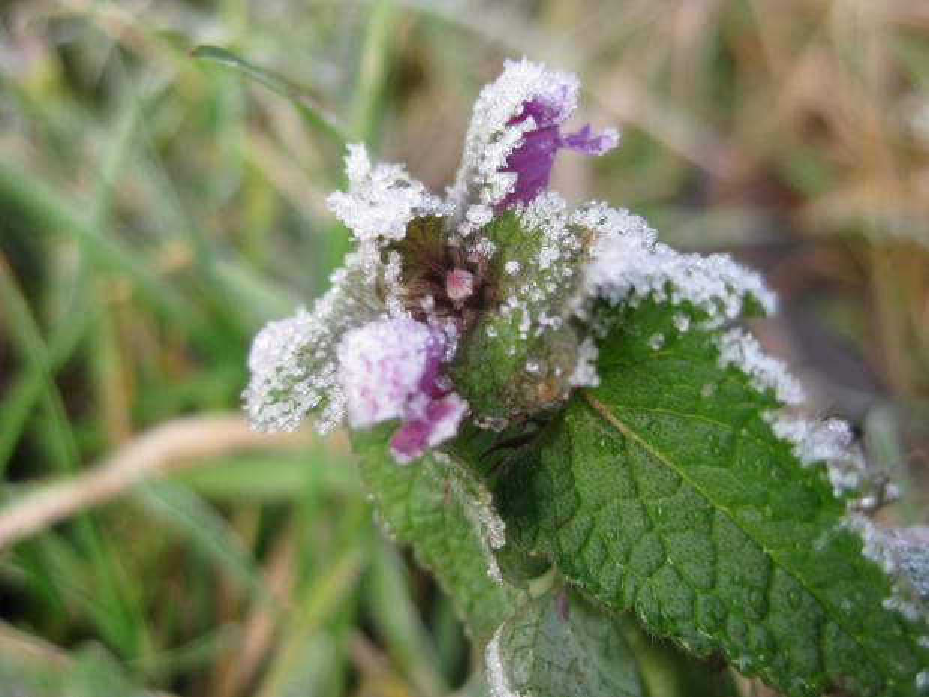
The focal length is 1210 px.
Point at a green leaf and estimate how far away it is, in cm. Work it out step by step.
Location: (441, 525)
Edges: (372, 429), (505, 618)
Size in the image = √((505 - 372)² + (618 - 429)²) = 231 px
Real size ≈ 1.5 cm
Distance from the camera = focal length · real size / size in the image = 1210 · 1.5 / 231 = 7.9 cm
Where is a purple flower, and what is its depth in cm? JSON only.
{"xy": [399, 384], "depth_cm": 6.1}
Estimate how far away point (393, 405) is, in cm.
6.1
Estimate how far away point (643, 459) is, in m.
0.066
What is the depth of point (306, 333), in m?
0.067
